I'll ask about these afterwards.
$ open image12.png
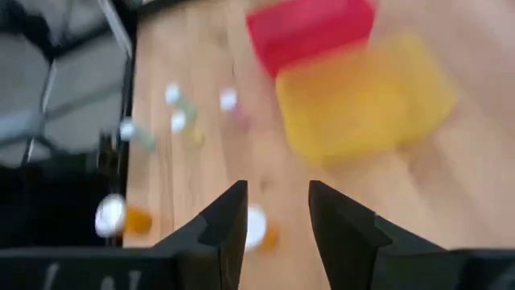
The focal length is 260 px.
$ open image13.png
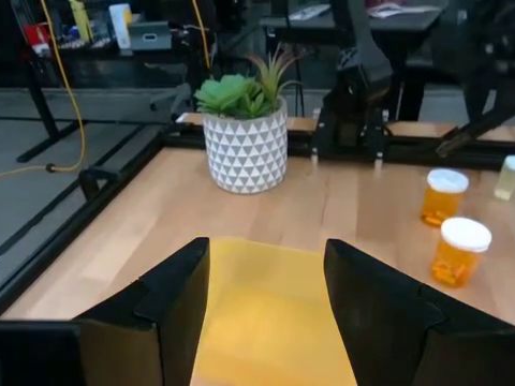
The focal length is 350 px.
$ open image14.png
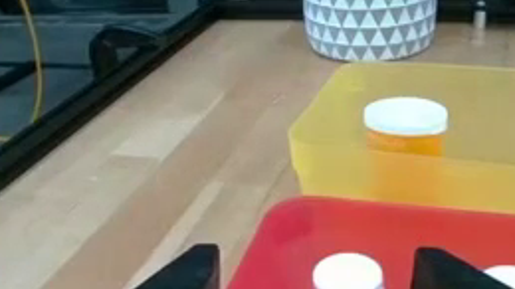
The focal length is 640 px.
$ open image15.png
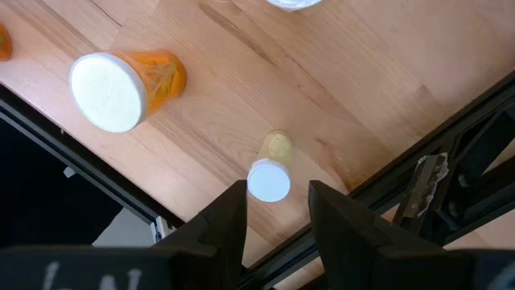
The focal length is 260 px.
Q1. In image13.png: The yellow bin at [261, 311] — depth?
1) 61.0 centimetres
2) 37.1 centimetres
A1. 2

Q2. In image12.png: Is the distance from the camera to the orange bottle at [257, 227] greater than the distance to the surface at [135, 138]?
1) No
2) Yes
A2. 1

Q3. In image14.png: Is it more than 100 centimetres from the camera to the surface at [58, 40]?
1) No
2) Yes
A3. 2

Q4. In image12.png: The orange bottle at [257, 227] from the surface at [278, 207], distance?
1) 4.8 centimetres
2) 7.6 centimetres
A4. 2

